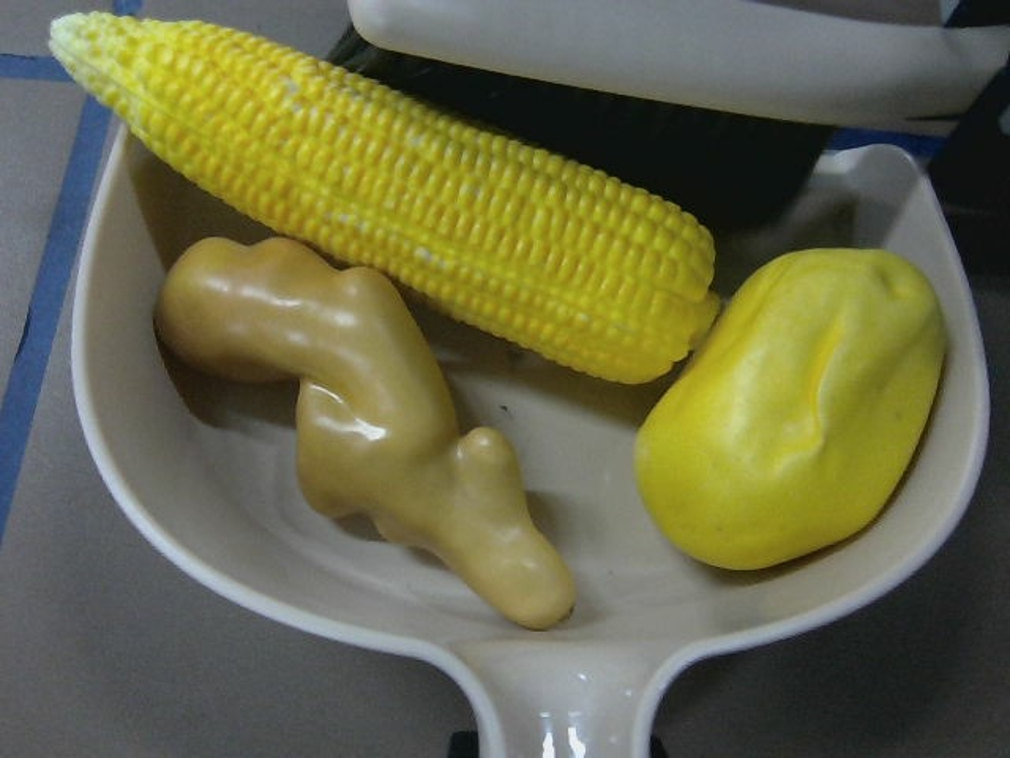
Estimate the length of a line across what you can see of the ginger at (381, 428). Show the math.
Real size ≈ 13.2 cm
Opposite edges: (211, 238), (555, 623)
Apparent size = sqrt((555 - 211)^2 + (623 - 238)^2) = 516 px
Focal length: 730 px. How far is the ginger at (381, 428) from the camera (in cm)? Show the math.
Depth = focal length * real size / apparent size = 730 * 13.2 / 516 = 18.7 cm
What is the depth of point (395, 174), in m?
0.184
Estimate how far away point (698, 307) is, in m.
0.185
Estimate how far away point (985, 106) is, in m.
0.188
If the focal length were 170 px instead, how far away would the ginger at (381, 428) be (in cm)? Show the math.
Depth = focal length * real size / apparent size = 170 * 13.2 / 516 = 4.3 cm
